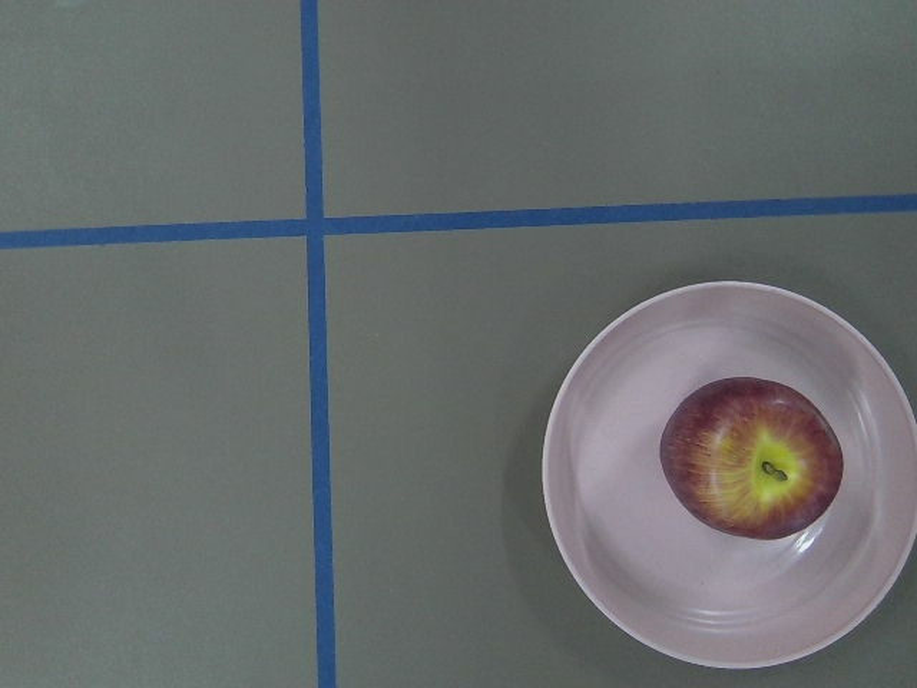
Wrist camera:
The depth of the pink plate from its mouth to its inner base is 0.8 inches.
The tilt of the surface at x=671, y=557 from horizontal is 1°.
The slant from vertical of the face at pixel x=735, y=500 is 80°.
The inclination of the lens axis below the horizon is 86°.
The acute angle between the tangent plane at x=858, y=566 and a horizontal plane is 34°.
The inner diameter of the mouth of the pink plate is 7.6 inches.
